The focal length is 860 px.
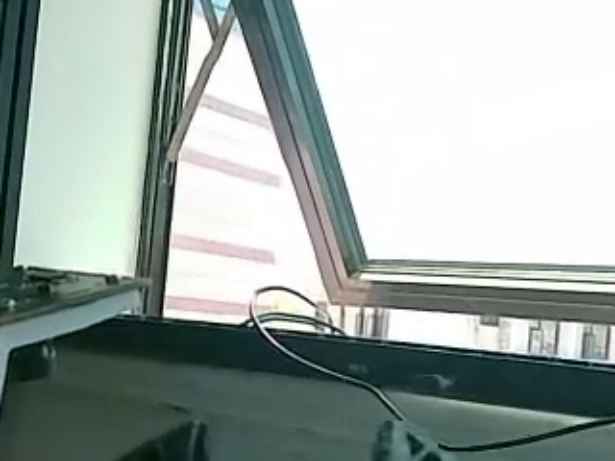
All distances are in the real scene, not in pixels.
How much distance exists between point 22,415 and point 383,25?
0.460 meters

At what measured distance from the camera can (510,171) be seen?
80.9 cm

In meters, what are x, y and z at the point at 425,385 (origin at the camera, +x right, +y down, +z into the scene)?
(0.057, 0.075, 0.418)

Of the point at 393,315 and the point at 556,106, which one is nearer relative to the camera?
the point at 556,106

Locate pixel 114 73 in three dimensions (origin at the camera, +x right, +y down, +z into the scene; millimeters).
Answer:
(-158, -128, 712)

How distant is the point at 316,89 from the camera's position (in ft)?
2.833

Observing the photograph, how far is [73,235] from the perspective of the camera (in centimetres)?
68.2

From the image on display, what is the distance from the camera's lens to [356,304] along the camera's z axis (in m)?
0.932

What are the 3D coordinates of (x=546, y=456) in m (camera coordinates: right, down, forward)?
(0.104, 0.099, 0.377)

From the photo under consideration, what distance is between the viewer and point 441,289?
0.876 metres

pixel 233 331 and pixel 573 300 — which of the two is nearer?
pixel 233 331

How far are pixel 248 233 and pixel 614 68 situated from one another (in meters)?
0.358

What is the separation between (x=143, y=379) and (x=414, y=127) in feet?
1.365

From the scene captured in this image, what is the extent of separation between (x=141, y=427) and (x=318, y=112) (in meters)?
0.410

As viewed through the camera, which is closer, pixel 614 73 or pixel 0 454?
pixel 0 454

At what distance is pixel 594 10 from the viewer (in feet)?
2.321

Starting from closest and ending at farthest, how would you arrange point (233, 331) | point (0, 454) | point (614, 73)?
point (233, 331) < point (0, 454) < point (614, 73)

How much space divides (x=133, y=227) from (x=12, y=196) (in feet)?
0.394

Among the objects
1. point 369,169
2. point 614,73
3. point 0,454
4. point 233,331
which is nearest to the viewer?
point 233,331

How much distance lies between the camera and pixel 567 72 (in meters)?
0.740

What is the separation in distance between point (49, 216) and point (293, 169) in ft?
0.933

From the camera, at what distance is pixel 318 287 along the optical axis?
0.938 metres

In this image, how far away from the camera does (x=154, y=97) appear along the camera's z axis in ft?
2.457
